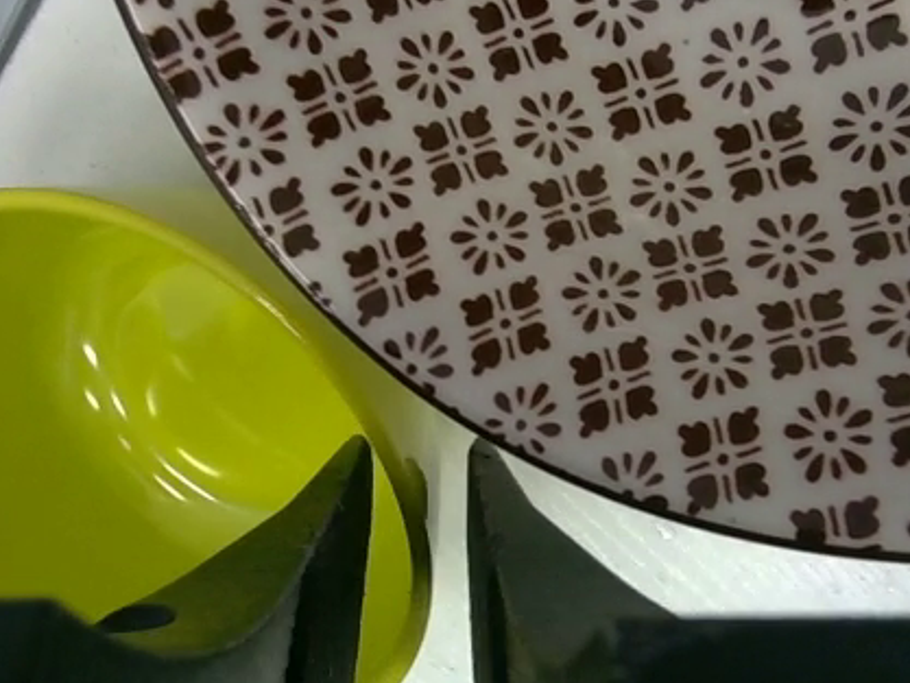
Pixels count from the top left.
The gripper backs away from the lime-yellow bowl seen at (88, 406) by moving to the right.
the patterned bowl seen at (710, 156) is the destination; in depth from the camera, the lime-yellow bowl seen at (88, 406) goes closer
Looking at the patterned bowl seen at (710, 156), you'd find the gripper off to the left in this shot.
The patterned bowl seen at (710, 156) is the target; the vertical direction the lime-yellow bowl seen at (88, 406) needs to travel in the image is up.
